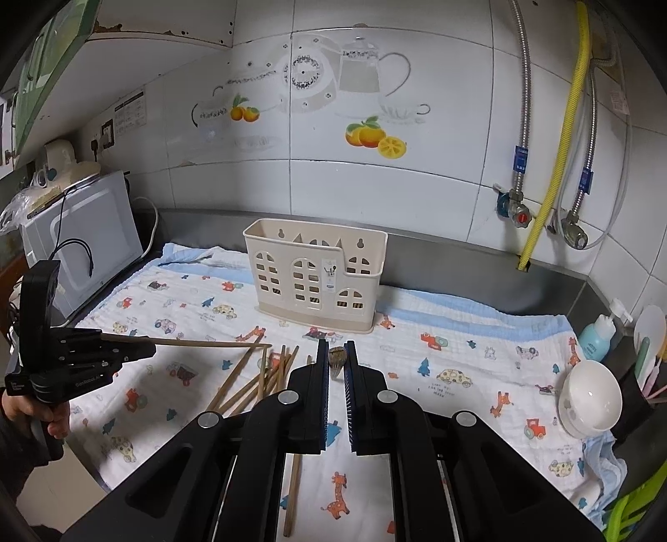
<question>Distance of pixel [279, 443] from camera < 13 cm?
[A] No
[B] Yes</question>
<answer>B</answer>
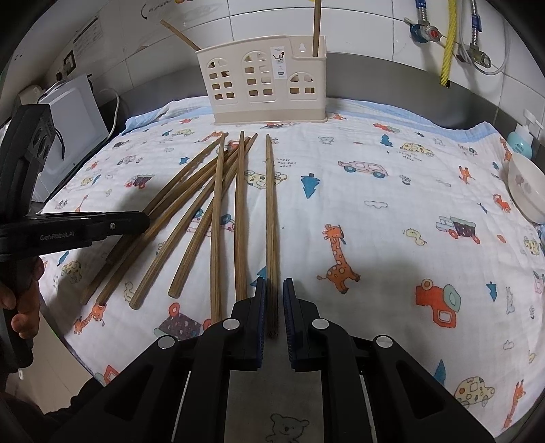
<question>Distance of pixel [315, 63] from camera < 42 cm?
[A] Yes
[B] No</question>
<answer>A</answer>
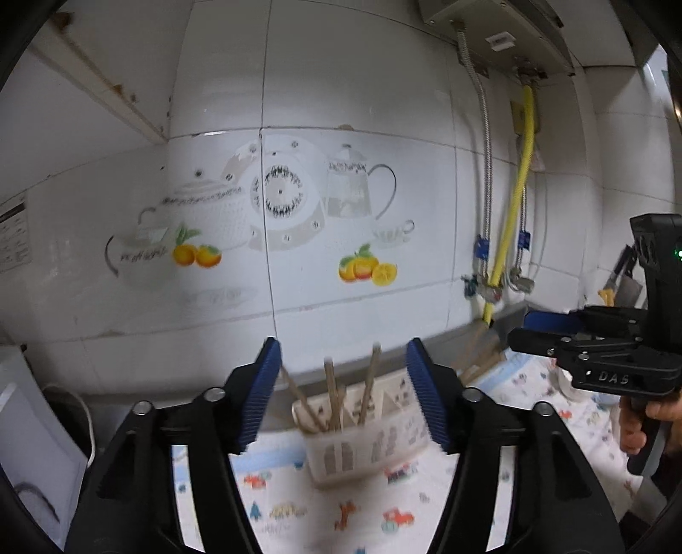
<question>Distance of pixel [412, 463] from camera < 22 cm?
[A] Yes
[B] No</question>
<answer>B</answer>
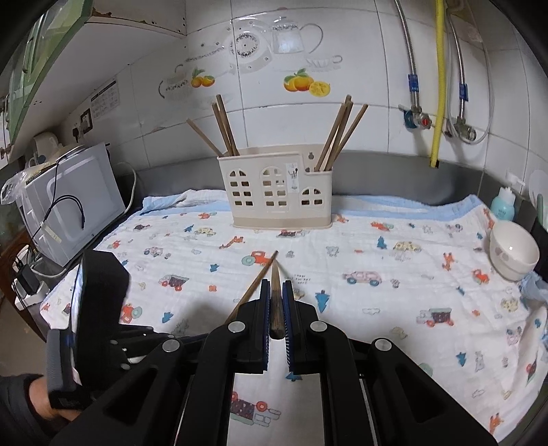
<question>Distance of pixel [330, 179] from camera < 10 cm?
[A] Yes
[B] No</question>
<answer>B</answer>
